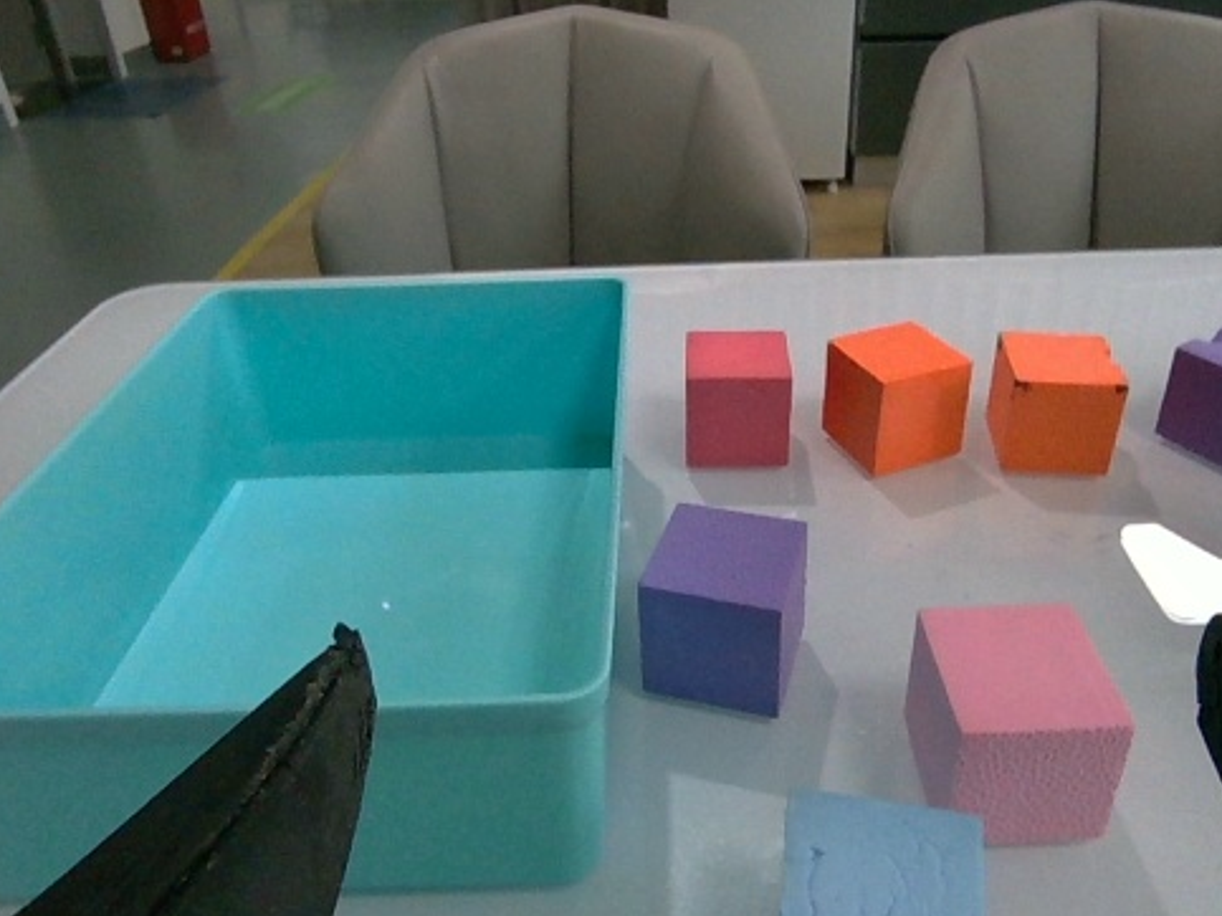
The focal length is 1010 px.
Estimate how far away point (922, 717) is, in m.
0.39
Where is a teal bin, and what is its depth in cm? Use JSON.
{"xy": [388, 461], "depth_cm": 60.1}
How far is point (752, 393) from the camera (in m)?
0.56
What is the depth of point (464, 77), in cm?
103.2
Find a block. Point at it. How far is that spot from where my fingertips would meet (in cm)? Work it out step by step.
Where the fingertips would meet: pixel (753, 627), depth ~ 10.2 cm
Block: pixel (1015, 709), depth ~ 34.1 cm
Ahead = object depth - fingertip depth = 34.1 - 10.2 = 23.9 cm
Right of the fingertips ~ 11.0 cm
Down from the fingertips ~ 7.8 cm
Straight-line distance = sqrt(ahead**2 + right**2 + down**2) = sqrt(23.9**2 + 11.0**2 + 7.8**2) = 27.4 cm
